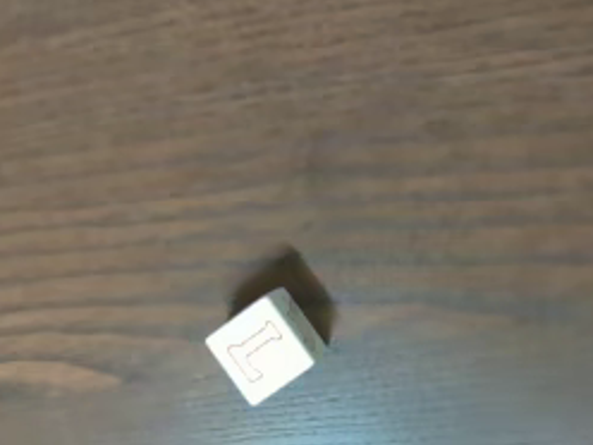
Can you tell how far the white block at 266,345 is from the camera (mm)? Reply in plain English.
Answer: Looking through the camera, the white block at 266,345 is about 279 mm away.
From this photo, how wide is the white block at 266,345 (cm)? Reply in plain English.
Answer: The span of the white block at 266,345 from edge to edge is 3 cm.
